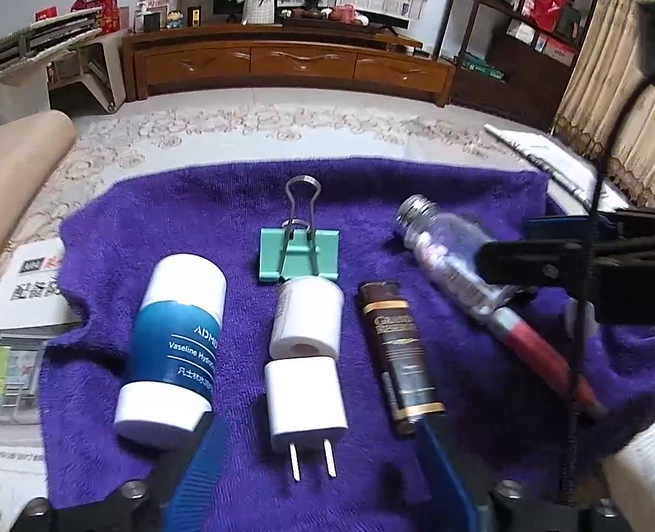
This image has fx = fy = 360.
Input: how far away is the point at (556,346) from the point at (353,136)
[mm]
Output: Straight line: 273 mm.
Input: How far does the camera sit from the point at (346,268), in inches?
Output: Estimated at 7.8 in.
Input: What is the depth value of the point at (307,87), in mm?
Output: It's about 1804 mm away.
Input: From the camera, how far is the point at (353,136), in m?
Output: Close to 0.354 m.
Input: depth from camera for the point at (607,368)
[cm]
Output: 17.5 cm, roughly.
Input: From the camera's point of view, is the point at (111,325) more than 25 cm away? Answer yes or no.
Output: no
